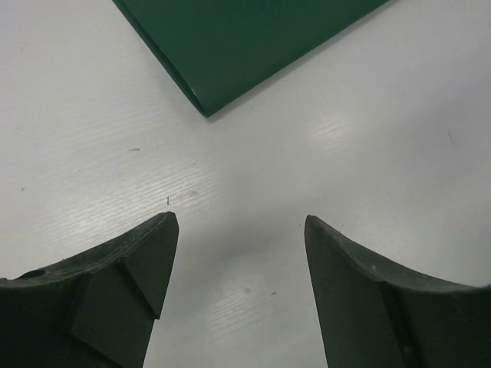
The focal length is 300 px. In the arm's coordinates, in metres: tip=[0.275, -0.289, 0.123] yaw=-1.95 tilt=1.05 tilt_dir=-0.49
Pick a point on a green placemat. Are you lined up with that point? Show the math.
Green placemat: pixel (219, 47)
Going straight down, the gripper lands at: (221, 224)
Error right in the picture ≈ -0.007 m
Error up in the picture ≈ 0.148 m
Picture right, in the arm's axes = (cos(yaw), sin(yaw)) = (cos(-1.95), sin(-1.95)) = (-0.370, -0.929)
Picture up, in the arm's axes = (-sin(yaw), cos(yaw)) = (0.929, -0.370)
Move = error right · picture right + error up · picture up = -0.007 · (-0.370, -0.929) + 0.148 · (0.929, -0.370) = (0.140, -0.048) m
Target = tip + move = (0.275, -0.289) + (0.140, -0.048) = (0.415, -0.337) m
Length of the move = √(0.140² + (-0.048)²) = 0.148 m
Lined up (within 0.02 m)? 0.148 ≥ 0.02, so no
